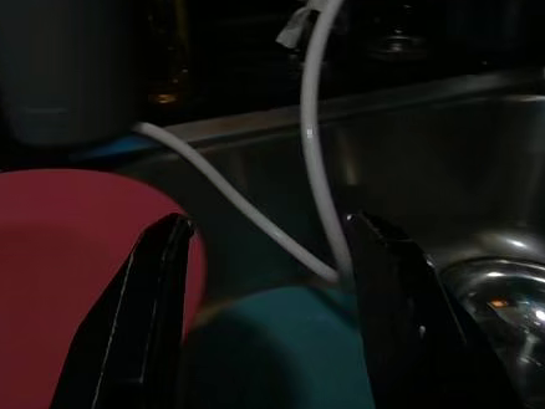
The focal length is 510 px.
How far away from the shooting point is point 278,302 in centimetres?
53.1

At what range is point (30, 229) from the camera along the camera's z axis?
11.32 inches

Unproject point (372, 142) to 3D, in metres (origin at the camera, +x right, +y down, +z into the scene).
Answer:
(0.098, -0.061, 0.507)

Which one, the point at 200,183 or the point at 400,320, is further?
the point at 200,183

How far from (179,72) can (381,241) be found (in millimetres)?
397

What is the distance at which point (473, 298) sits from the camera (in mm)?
478

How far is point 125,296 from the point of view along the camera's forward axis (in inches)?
3.07

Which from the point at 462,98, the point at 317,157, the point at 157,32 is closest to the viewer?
the point at 317,157

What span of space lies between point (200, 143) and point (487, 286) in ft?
0.94

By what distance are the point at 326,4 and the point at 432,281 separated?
12.72 inches

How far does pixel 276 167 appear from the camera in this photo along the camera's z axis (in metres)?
0.48

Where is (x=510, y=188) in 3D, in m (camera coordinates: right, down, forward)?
(0.255, -0.018, 0.569)

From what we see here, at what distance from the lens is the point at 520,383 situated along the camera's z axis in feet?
1.41

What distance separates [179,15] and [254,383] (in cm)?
32.7

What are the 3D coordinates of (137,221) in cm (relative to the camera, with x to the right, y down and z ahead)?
(-7.0, 0.9, 26.2)

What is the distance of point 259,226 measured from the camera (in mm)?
461

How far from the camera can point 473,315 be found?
46.9 cm

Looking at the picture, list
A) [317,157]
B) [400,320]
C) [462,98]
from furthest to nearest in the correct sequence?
[462,98]
[317,157]
[400,320]

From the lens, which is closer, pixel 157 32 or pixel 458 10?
pixel 157 32

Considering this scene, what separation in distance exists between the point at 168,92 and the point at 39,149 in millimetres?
126

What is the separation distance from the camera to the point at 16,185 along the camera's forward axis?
0.30 metres
